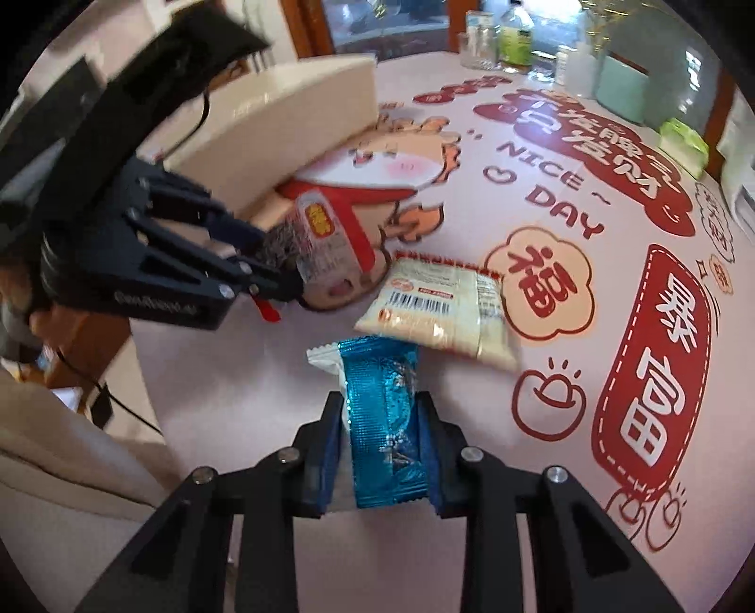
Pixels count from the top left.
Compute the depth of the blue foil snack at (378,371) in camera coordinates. 0.116m
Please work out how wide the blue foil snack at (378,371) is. 0.027m
